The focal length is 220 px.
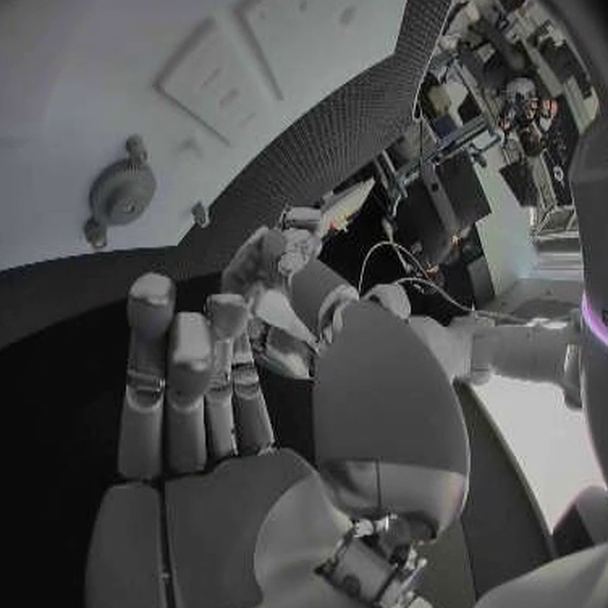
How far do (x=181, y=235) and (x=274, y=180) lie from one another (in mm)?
172

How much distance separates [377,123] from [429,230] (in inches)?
38.80

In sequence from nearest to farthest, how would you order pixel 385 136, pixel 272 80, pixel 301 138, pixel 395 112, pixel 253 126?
pixel 272 80
pixel 253 126
pixel 301 138
pixel 395 112
pixel 385 136

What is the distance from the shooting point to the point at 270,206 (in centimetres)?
44.8

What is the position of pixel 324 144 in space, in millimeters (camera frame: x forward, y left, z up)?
(352, -40, 225)

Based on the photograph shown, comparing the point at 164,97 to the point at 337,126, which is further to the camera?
the point at 337,126

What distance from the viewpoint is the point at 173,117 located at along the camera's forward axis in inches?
4.94

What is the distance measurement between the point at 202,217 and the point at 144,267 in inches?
4.87

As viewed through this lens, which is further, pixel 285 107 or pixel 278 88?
pixel 285 107

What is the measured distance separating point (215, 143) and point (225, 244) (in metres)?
0.292

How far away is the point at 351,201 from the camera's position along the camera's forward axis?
1.593 meters

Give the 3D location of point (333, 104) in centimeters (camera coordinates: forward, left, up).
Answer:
(25.5, -4.6, 21.8)

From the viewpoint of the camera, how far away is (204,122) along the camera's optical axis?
5.80 inches

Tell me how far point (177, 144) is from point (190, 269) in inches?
12.22

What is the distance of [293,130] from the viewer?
259mm

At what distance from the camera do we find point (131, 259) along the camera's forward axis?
0.233 meters

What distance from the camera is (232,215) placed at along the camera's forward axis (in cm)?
36.4

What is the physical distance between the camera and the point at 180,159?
168 mm

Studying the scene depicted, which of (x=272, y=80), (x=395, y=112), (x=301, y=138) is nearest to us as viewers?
(x=272, y=80)

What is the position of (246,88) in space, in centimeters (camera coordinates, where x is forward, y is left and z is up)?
(14.5, 4.2, 14.5)

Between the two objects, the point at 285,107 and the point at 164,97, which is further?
the point at 285,107

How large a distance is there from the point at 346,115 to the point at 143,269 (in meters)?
0.370

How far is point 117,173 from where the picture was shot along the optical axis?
0.371 feet
